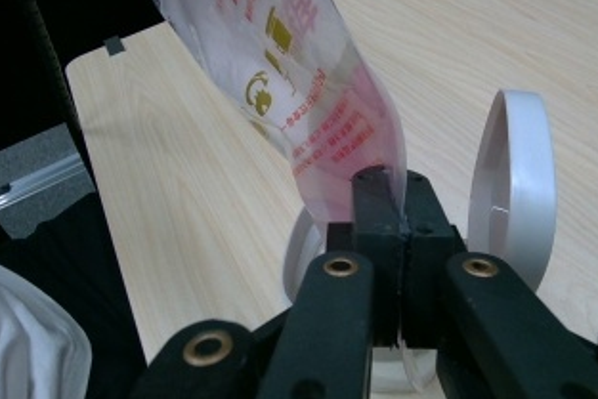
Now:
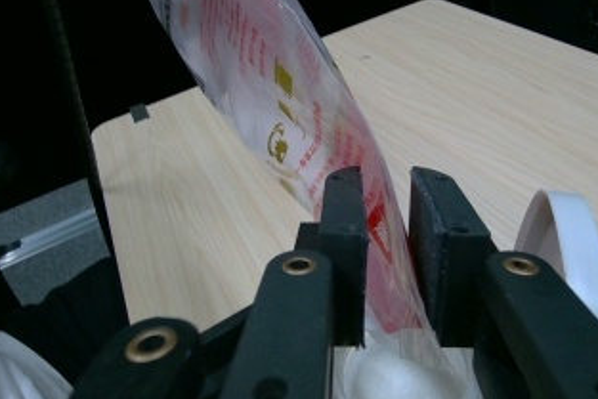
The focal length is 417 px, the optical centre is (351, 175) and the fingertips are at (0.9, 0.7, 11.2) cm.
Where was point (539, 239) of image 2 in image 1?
[500, 148]
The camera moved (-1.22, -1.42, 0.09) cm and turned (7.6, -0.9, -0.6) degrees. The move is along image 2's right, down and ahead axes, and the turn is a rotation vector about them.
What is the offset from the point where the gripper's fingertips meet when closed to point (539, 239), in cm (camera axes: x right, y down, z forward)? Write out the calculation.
In image 1: (500, 148)
Lens distortion: small
Without the rotation = (500, 148) rotated by (-7.6, 0.9, 0.6) degrees = (507, 205)
Disparity in y = 205 − 239 = -34 px
Pixels from centre = 205 − 175 = 30 px
Depth = (focal length × move down − pixels from centre × move ahead) ÷ disparity = (417 × (-1.42) − 30 × 0.09) ÷ (-34) = (-592.14 − 2.7) ÷ (-34) = -594.84 ÷ (-34) = 17.5 cm
Right of the camera = (x − centre x) × depth ÷ focal length = (539 − 351) × 17.5 ÷ 417 = 7.9 cm
Down from the camera = (y − centre y) × depth ÷ focal length = (239 − 175) × 17.5 ÷ 417 = 2.7 cm
Offset = (right, down, depth) − fingertips = (7.9, 2.7, 17.5) − (0.9, 0.7, 11.2) = (7.0, 2.0, 6.3) cm
Between the fingers? no
